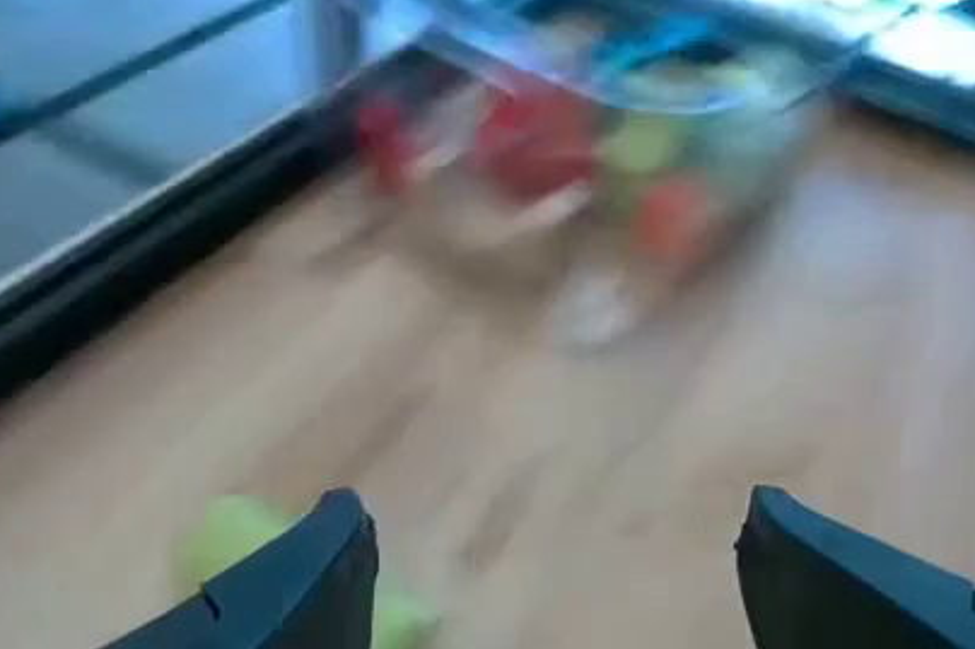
**Question:** in my own camera frame should I move up or down so I'm pointing straight at the loose green block at (230,536)
**Answer:** down

**Question:** am i left of the loose green block at (230,536)
Yes or no?
**Answer:** no

**Question:** how much further does the gripper need to advance to be level with the loose green block at (230,536)
I need it in mm.
**Answer:** 80 mm

